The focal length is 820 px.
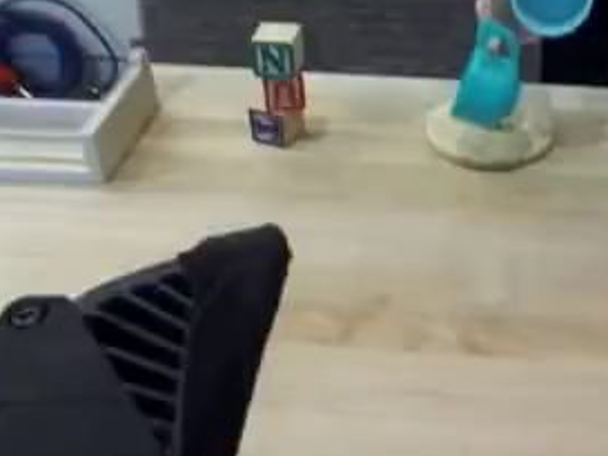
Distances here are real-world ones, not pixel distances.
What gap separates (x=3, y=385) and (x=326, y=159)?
490 mm

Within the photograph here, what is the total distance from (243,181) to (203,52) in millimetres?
2197

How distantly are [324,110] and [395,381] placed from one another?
29.0cm

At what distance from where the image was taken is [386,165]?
601mm

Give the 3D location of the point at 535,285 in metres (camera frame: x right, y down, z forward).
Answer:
(0.142, 0.036, 0.489)

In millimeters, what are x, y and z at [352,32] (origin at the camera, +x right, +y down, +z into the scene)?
(165, -662, 2742)

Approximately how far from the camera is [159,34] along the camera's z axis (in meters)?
2.836

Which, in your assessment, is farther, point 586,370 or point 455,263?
point 455,263

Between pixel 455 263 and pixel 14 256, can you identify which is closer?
pixel 455 263

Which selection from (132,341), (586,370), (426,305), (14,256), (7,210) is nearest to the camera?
(132,341)

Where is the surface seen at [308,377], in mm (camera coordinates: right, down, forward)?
(4, 81, 455)

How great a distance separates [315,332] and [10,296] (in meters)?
0.187

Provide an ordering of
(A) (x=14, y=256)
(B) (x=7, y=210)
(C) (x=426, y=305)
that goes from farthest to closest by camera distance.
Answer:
(B) (x=7, y=210), (A) (x=14, y=256), (C) (x=426, y=305)

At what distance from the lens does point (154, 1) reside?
3.047 meters

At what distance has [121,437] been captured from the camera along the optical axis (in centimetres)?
12.2

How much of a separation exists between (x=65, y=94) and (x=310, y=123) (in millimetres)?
184

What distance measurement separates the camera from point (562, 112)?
638 mm

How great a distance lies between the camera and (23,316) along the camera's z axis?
0.150 metres

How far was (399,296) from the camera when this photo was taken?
49.4 centimetres

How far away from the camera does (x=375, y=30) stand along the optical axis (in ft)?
9.009

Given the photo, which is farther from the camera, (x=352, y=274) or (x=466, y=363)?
(x=352, y=274)

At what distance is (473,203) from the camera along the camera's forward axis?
0.558m

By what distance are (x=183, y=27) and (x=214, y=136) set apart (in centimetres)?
230.7
